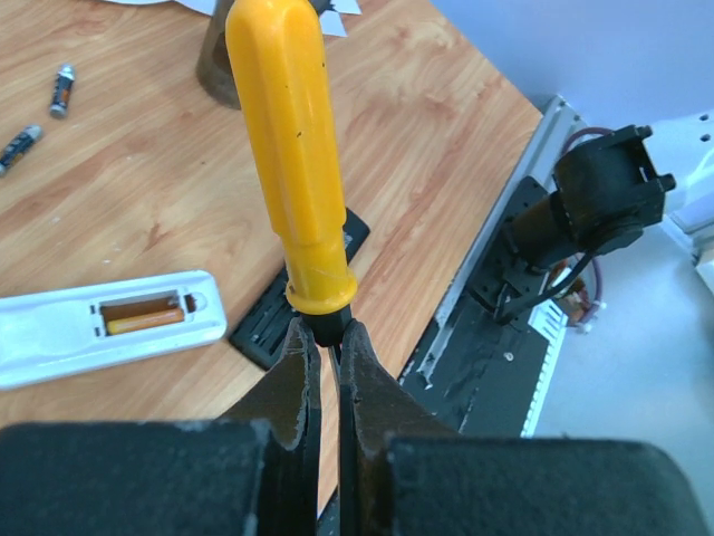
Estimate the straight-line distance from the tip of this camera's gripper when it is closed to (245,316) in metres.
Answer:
0.187

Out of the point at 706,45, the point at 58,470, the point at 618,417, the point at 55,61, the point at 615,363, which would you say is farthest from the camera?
the point at 706,45

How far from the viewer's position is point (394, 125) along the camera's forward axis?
0.496m

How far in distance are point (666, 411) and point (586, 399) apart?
0.421 ft

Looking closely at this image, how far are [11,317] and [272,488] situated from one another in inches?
10.91

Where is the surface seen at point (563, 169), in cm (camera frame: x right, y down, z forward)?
(17.7, -8.5, 42.1)

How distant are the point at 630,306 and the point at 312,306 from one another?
55.9cm

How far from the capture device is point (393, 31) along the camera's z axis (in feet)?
1.854

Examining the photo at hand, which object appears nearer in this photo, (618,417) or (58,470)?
(58,470)

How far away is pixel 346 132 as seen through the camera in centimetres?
45.8

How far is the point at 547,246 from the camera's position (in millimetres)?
462

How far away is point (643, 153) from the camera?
38.9cm

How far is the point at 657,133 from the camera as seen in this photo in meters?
0.387

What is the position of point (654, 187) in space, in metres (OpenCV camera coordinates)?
(0.227, -0.062, 0.377)

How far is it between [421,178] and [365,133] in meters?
0.071

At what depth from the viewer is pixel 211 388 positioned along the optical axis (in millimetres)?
303

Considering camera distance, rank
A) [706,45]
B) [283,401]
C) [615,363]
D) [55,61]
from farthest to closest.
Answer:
1. [706,45]
2. [615,363]
3. [55,61]
4. [283,401]

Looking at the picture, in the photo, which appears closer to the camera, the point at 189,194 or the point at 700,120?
the point at 189,194

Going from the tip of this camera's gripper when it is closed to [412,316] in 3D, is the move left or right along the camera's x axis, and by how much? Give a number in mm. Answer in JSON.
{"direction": "right", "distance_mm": 54}

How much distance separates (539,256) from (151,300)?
35.6cm

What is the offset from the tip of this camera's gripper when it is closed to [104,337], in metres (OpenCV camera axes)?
(-0.134, 0.020, 0.115)

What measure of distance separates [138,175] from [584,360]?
44.1 centimetres

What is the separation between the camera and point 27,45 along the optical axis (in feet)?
1.085

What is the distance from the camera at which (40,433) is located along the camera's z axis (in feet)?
0.107

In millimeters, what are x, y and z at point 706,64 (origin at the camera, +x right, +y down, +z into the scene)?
(421, -246, 597)

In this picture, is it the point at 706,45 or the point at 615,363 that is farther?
the point at 706,45

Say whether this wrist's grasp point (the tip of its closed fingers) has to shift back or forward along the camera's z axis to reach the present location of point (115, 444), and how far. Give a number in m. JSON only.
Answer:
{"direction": "back", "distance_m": 0.117}
